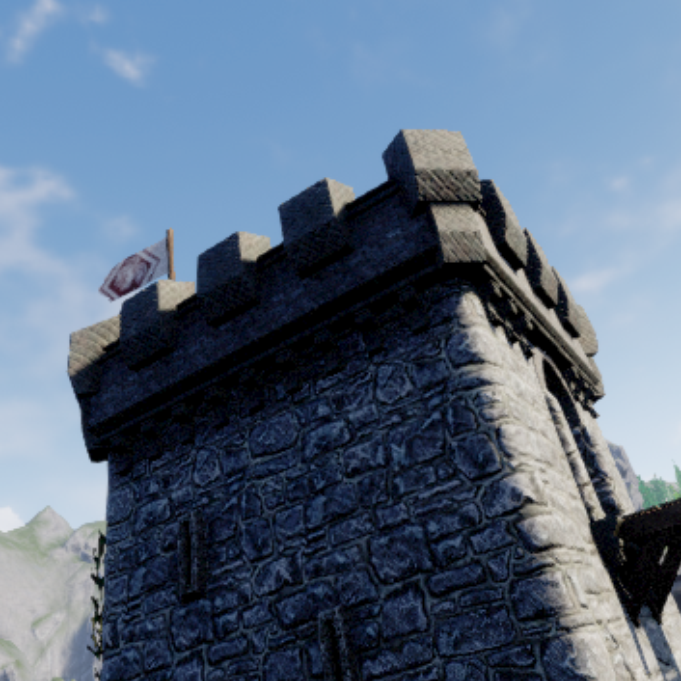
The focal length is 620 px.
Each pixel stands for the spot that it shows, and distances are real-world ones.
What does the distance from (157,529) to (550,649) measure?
27.8 feet

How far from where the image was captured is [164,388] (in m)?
14.4

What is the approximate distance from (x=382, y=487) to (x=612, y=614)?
418cm

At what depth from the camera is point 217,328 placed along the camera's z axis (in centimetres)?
1419

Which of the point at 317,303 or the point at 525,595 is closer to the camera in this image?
the point at 525,595

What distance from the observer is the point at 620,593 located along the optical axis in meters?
11.1

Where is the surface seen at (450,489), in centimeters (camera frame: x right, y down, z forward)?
(183, 243, 1038)

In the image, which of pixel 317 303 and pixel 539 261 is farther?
pixel 539 261

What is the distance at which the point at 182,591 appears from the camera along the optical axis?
12.7 metres

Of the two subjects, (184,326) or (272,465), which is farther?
(184,326)

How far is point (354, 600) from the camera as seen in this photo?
10.7m

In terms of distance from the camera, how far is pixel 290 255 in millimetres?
13021

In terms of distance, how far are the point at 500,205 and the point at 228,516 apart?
8810 mm

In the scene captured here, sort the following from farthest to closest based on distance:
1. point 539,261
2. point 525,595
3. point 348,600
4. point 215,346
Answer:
point 539,261 > point 215,346 > point 348,600 > point 525,595

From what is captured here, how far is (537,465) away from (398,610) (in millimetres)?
3207

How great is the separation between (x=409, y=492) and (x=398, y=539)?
0.76m

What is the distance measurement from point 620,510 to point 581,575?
5.79m

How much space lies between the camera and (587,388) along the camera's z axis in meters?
17.5

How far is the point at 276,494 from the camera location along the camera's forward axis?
40.5 feet

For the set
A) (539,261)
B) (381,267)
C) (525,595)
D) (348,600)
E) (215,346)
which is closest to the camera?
(525,595)

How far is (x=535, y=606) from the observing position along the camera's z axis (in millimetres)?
9115

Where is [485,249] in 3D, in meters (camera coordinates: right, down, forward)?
(2.84, -1.77, 11.85)

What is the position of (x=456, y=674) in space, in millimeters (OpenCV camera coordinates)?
(1712, 4860, 9462)
